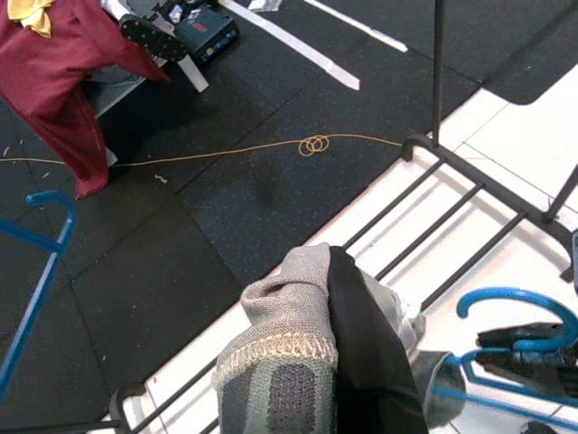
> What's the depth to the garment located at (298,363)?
2.5 in
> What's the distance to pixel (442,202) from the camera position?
37.0 in
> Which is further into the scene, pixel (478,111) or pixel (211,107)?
Pixel (211,107)
